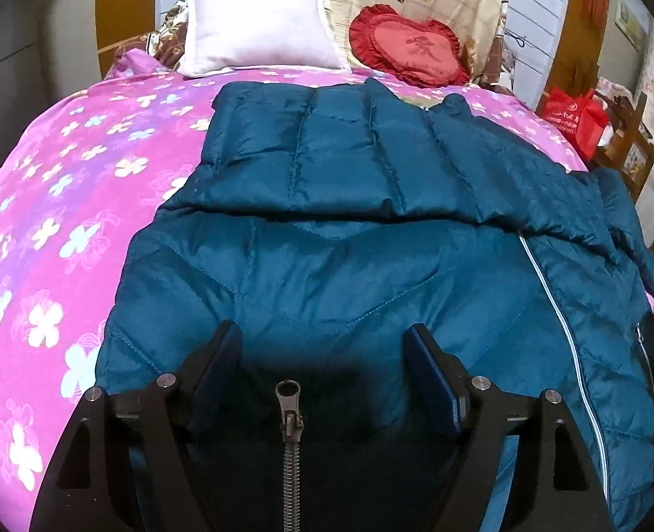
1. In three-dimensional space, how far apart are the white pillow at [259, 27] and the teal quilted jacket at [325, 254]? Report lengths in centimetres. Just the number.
68.3
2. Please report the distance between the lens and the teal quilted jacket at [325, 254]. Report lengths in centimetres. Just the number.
14.1
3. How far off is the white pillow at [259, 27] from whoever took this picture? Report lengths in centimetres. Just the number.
46.7
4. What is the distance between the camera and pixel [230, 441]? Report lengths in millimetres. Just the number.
82
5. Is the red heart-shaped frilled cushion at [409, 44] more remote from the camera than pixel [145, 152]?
Yes
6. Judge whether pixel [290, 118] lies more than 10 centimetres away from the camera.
Yes
